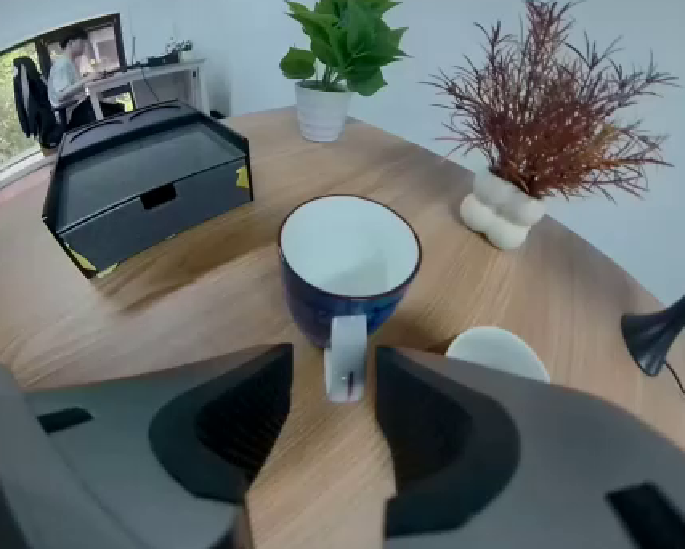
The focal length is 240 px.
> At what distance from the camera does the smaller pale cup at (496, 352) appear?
Close to 127 mm.
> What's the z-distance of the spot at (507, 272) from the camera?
258 mm from the camera.
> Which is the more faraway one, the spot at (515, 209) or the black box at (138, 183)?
That would be the spot at (515, 209).
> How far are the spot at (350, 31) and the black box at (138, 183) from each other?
It's about 332 mm.
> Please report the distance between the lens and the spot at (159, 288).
About 185 mm.
